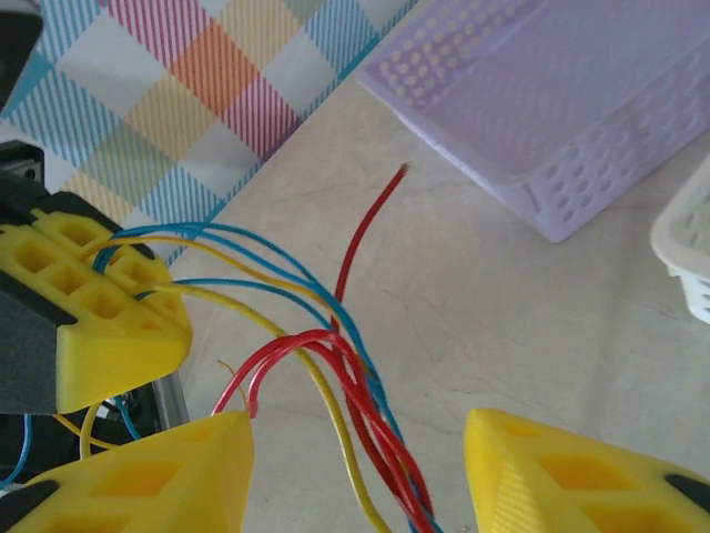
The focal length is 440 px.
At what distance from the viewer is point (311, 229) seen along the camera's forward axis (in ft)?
1.559

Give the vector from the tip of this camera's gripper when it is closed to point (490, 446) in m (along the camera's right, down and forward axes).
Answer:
(0.023, -0.003, -0.016)

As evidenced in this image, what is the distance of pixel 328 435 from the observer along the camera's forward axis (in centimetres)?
32.7

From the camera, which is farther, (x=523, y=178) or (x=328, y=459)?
(x=328, y=459)

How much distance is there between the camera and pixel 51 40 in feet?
1.614

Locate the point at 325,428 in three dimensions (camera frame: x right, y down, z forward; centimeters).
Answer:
(-1.8, 12.2, 33.2)

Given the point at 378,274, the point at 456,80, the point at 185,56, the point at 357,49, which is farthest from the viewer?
the point at 357,49

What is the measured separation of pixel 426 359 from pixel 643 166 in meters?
0.189

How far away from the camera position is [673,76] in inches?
9.06

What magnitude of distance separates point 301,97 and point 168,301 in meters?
0.574

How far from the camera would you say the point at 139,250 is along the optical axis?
15.9cm

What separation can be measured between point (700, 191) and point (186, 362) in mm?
466

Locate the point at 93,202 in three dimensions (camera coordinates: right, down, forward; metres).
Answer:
(-0.352, -0.090, 0.594)

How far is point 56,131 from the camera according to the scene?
53.4 centimetres

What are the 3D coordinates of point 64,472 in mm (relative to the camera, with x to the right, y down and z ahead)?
(-44, 32, 67)

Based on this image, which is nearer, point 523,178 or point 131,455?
point 131,455

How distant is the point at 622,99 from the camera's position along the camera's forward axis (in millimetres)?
227

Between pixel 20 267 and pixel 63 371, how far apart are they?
0.106 ft

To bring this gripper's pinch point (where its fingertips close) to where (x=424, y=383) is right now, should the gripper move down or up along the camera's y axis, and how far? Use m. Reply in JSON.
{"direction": "down", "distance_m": 0.045}

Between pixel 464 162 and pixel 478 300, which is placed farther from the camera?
pixel 478 300

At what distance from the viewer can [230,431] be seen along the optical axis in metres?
0.081

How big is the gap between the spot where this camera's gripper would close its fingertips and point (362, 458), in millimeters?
231

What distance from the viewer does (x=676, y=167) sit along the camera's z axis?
0.276m

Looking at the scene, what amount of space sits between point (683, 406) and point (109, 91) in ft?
2.094

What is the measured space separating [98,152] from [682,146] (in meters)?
0.621

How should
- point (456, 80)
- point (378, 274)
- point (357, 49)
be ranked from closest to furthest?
point (378, 274) < point (456, 80) < point (357, 49)

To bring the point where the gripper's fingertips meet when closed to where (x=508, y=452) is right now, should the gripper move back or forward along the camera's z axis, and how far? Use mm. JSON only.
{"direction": "back", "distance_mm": 22}
